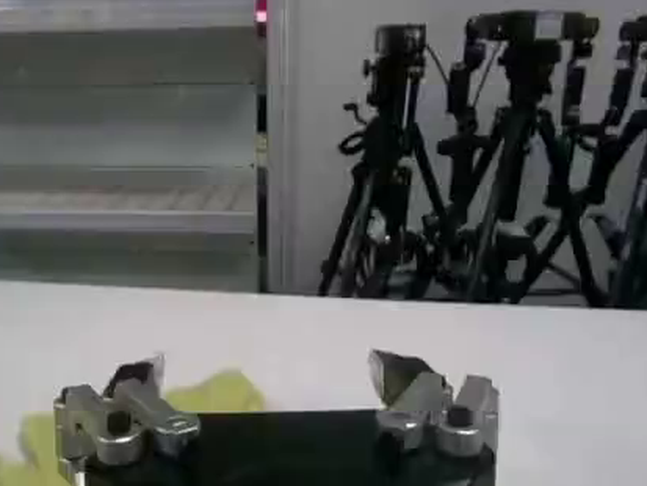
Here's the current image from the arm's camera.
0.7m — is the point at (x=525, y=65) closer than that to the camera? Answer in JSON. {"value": false}
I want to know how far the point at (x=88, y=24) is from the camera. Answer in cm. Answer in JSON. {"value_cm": 85.9}
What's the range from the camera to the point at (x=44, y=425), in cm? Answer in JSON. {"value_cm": 30.4}
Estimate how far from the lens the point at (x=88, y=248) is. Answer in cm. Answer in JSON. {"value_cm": 132.9}
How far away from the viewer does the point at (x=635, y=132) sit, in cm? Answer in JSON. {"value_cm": 115.6}
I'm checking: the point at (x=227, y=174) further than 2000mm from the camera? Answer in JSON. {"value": false}
